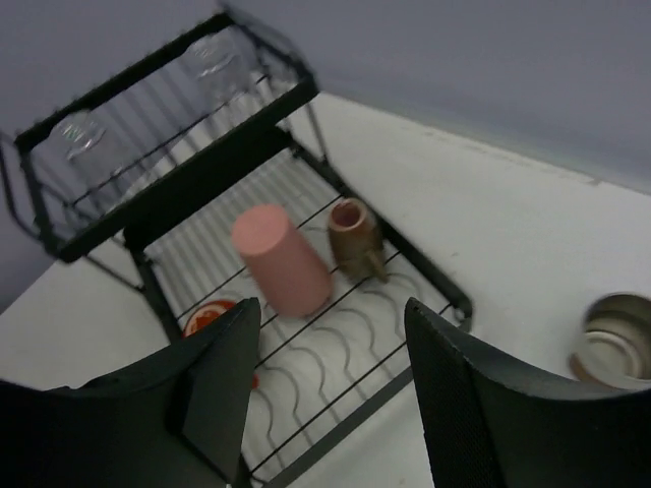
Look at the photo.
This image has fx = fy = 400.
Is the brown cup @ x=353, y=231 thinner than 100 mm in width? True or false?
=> True.
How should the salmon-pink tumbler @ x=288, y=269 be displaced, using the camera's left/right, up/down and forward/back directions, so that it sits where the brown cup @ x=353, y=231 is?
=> Right: 66 mm / up: 40 mm / forward: 12 mm.
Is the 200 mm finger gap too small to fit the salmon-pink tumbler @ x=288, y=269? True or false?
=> False.
